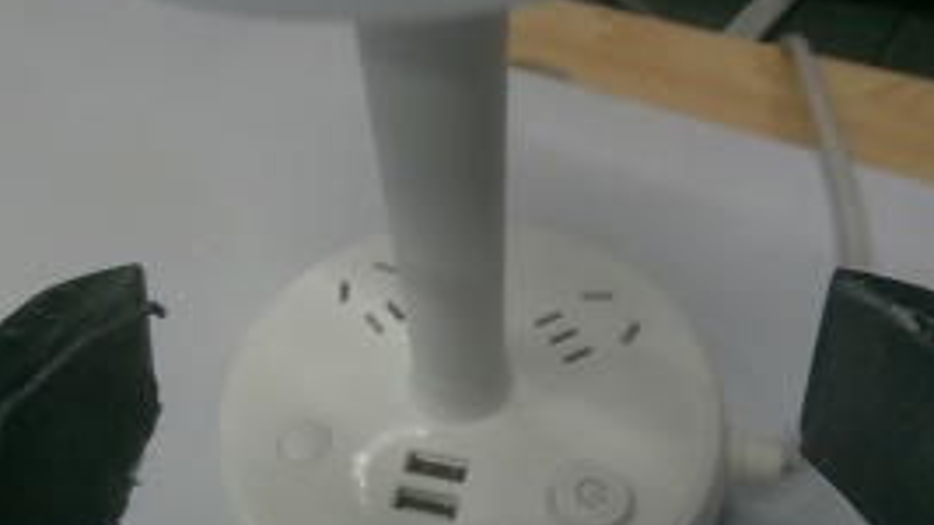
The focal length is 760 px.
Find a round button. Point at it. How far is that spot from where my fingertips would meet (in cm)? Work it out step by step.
Where the fingertips would meet: pixel (461, 306), depth ≈ 11.2 cm
Round button: pixel (589, 488), depth ≈ 15.6 cm
Forward = object depth − fingertip depth = 15.6 − 11.2 = 4.4 cm
Right of the fingertips ≈ 3.0 cm
Down from the fingertips ≈ 4.0 cm
Straight-line distance = √(forward² + right² + down²) = √(4.4² + 3.0² + 4.0²) = 6.7 cm
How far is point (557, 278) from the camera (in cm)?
19.9
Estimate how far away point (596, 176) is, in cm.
27.1
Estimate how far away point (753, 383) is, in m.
0.206
